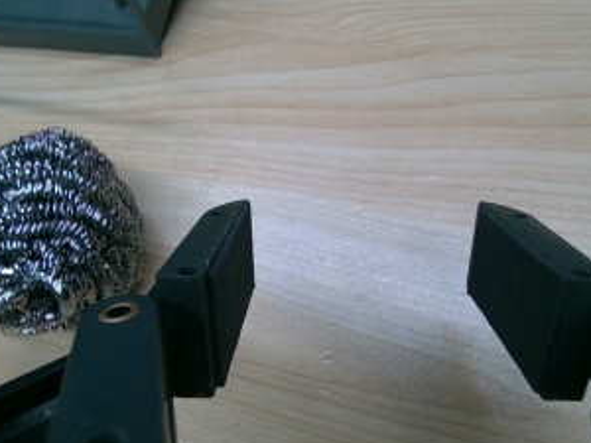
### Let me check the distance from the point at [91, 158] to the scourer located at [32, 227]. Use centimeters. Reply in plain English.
3.3 centimetres or so.

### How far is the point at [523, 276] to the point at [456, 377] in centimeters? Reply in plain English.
4.6 centimetres

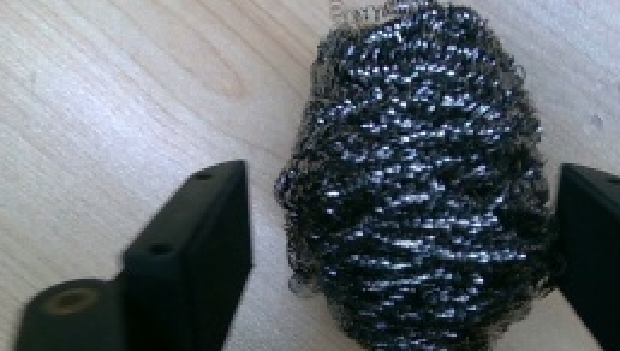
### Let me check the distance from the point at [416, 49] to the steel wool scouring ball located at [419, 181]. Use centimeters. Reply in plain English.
2.1 centimetres or so.

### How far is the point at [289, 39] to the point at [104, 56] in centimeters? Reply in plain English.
4.7 centimetres

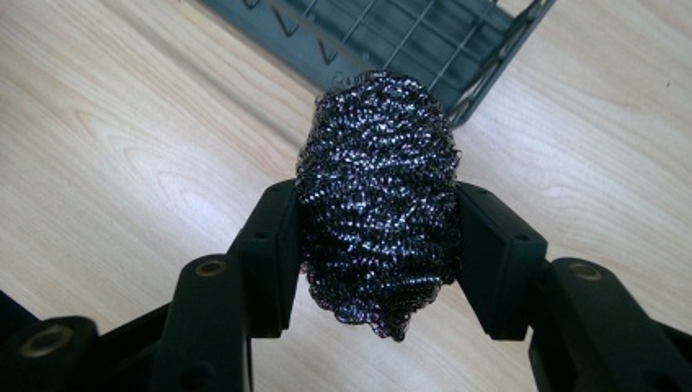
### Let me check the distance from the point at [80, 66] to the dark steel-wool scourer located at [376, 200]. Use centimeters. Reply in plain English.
27.9 centimetres or so.

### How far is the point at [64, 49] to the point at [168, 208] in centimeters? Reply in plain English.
13.7 centimetres

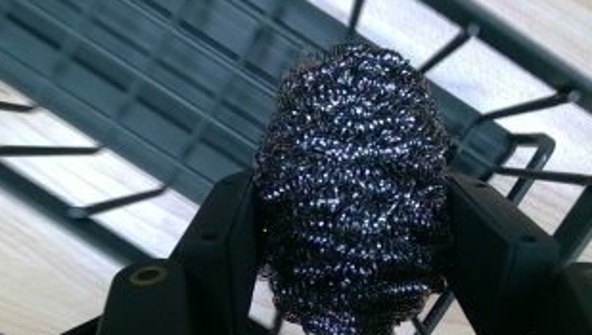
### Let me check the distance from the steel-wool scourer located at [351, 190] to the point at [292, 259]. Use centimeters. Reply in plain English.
1.8 centimetres or so.

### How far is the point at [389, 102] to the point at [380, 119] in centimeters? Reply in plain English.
0.4 centimetres

